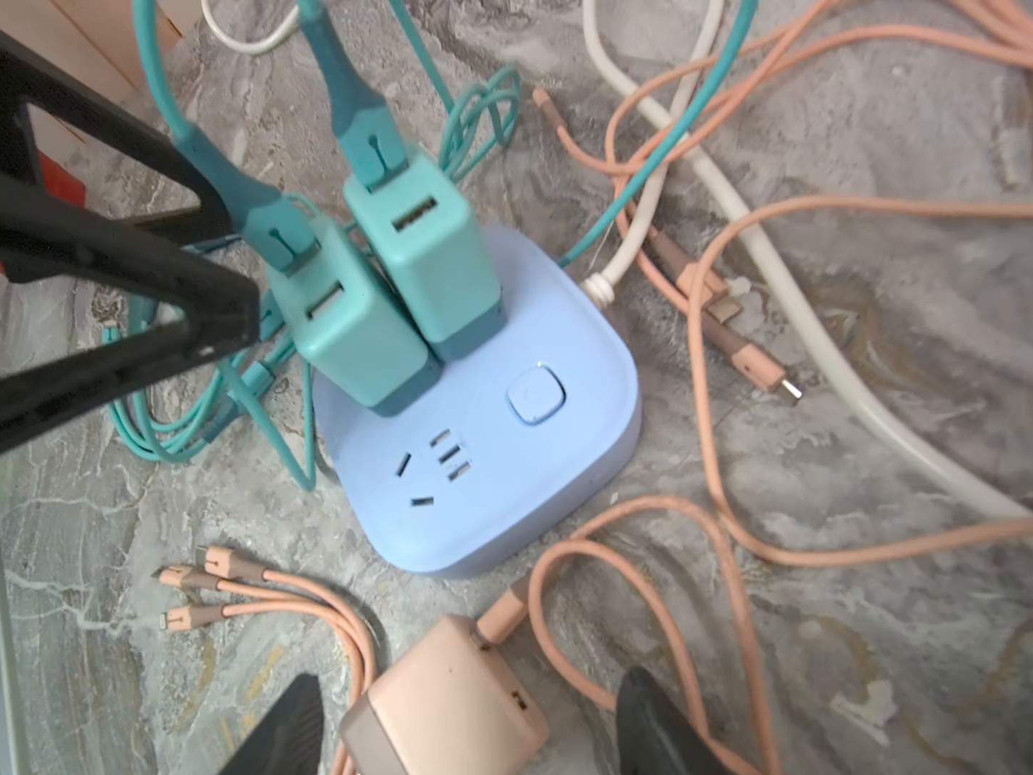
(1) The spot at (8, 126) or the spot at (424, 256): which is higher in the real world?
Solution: the spot at (8, 126)
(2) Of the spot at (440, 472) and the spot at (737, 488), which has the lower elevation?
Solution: the spot at (737, 488)
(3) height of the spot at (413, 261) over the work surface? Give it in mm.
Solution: 76 mm
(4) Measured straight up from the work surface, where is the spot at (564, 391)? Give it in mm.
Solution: 29 mm
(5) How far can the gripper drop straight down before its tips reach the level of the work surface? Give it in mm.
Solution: 63 mm
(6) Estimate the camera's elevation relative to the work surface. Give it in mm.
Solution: 161 mm
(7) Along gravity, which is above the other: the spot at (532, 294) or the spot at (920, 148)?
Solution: the spot at (532, 294)
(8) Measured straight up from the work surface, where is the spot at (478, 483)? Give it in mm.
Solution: 31 mm
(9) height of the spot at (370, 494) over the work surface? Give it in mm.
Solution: 31 mm
